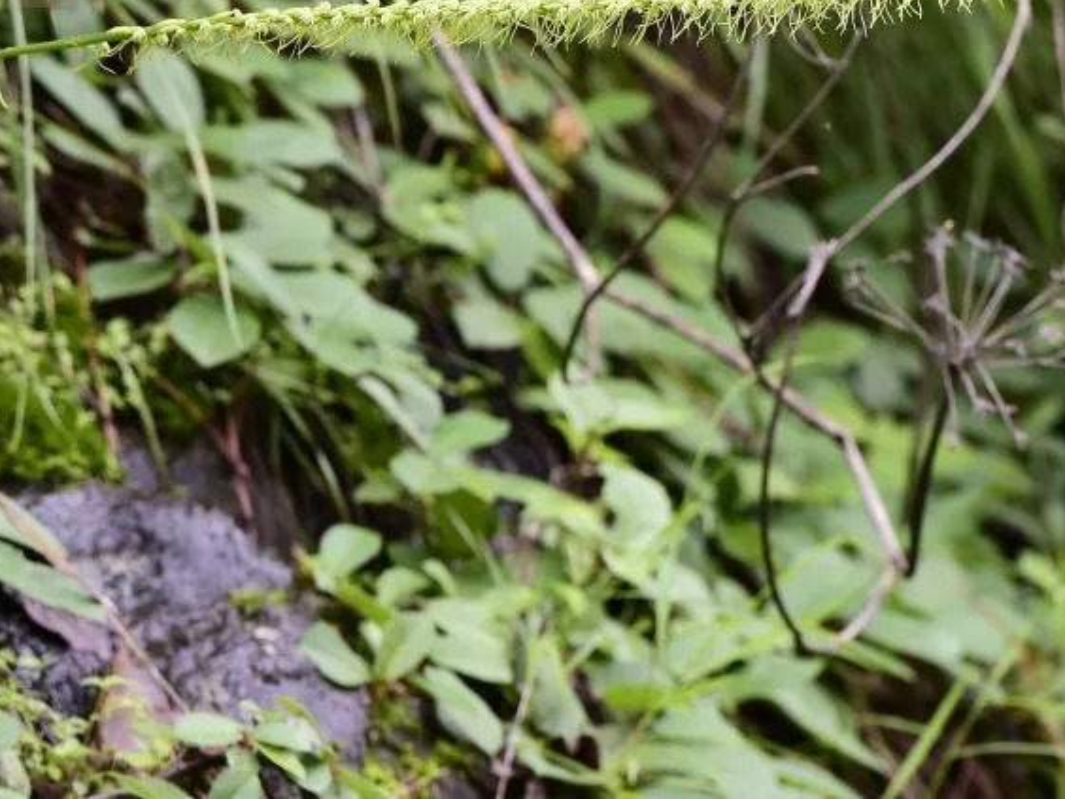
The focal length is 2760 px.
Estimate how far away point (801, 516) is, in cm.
103.6
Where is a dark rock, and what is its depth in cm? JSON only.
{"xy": [176, 611], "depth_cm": 83.2}
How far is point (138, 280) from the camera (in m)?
0.91
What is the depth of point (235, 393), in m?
0.91
